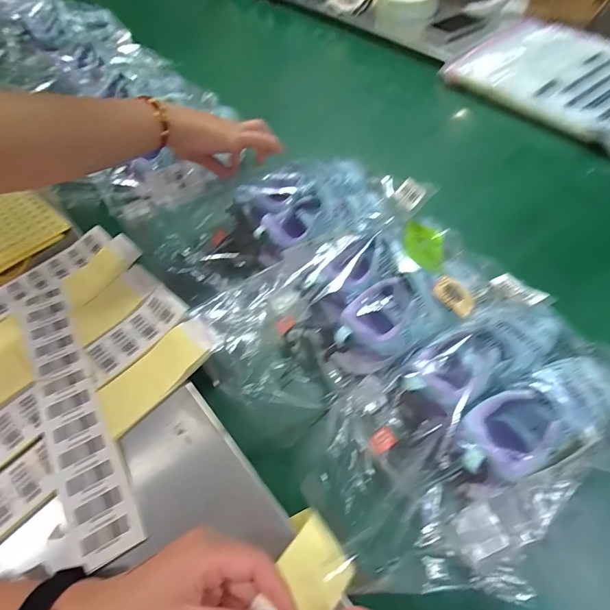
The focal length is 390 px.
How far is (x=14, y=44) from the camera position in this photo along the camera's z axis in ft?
2.835

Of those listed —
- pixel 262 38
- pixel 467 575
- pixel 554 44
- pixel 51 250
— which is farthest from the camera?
pixel 262 38

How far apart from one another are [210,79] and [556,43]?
0.854m

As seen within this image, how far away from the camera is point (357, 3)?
92.2cm

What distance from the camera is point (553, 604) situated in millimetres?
304

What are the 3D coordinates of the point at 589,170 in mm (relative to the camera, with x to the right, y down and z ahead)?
(440, -208, 597)

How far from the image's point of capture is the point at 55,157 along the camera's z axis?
0.347 m

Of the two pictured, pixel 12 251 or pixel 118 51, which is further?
pixel 118 51

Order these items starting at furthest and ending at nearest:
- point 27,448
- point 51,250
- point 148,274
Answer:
point 51,250, point 148,274, point 27,448

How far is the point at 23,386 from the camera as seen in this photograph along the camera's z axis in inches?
15.23

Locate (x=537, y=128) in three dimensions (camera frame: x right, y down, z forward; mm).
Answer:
(394, -299, 655)

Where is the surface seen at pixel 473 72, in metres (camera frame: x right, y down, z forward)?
(0.315, -0.434, 0.722)

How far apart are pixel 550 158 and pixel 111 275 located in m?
0.673

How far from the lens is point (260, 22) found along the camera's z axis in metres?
1.085

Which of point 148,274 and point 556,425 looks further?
point 148,274

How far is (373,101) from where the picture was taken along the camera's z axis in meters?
0.750

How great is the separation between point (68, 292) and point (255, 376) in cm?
26.8

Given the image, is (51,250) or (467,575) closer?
(467,575)

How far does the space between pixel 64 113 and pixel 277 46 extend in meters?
1.036

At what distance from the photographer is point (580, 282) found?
49.8 centimetres

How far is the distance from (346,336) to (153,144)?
29.3cm

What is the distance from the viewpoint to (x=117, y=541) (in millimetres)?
316

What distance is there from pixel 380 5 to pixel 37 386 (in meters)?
1.050
